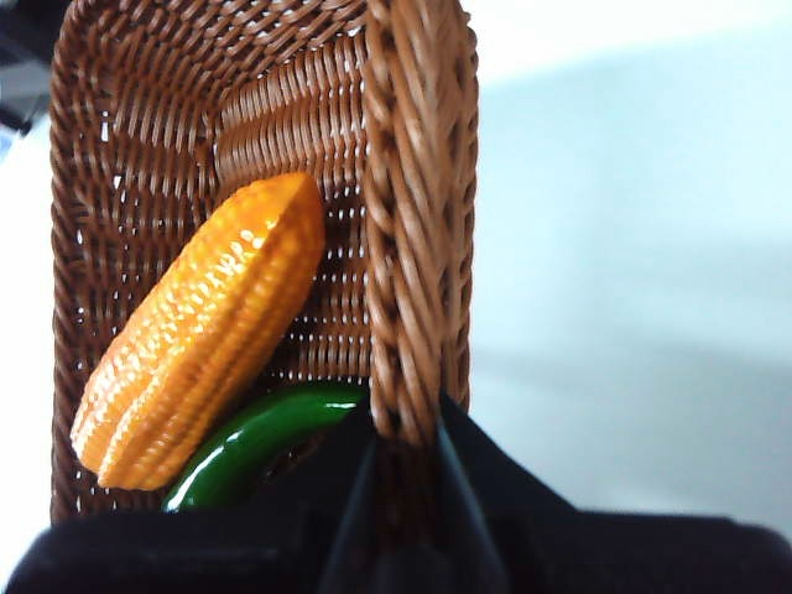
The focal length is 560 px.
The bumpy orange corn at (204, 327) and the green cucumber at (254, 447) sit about four centimetres from each other.
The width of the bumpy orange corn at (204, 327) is four centimetres.
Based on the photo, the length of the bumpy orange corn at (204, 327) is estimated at thirteen centimetres.
